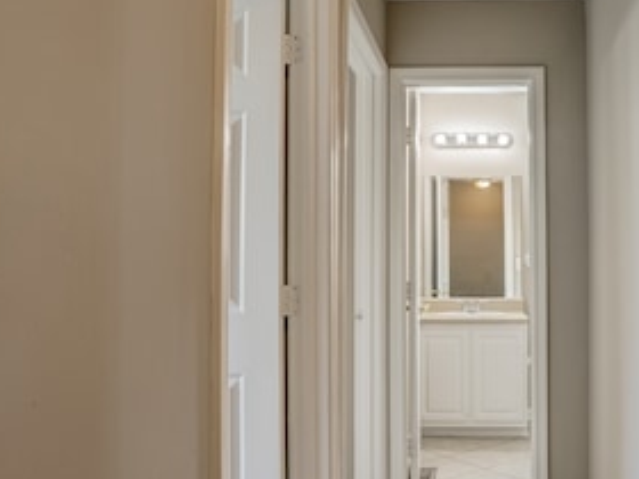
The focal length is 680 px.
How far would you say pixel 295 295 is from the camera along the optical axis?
202 cm

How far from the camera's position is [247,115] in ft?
6.84

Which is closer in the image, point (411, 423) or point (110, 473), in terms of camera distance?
point (110, 473)

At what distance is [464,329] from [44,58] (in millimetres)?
4267

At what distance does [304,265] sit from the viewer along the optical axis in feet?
6.61

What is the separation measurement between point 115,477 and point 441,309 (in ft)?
14.7

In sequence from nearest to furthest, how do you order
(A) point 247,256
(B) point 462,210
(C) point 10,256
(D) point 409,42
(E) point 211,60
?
(C) point 10,256 → (E) point 211,60 → (A) point 247,256 → (D) point 409,42 → (B) point 462,210

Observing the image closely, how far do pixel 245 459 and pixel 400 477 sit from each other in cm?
144

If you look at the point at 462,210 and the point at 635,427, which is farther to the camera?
the point at 462,210

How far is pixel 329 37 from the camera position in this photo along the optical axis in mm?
2103

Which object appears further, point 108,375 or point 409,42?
point 409,42

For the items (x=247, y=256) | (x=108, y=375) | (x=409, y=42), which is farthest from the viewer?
(x=409, y=42)

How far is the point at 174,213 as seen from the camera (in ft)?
3.70

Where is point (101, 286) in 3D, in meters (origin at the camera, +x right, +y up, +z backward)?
(-0.26, -0.06, -0.92)

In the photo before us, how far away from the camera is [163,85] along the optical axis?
43.5 inches

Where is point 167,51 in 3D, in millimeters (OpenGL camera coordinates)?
(-216, 282, -1122)

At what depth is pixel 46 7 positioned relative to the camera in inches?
33.0

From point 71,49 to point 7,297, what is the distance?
1.00 feet

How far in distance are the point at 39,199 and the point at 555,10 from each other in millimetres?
2959

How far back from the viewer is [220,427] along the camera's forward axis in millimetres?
1254

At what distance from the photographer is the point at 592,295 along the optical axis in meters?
2.93

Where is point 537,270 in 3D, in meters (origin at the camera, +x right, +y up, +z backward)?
(1.03, -0.14, -3.06)

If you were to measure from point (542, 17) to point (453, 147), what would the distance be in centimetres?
213
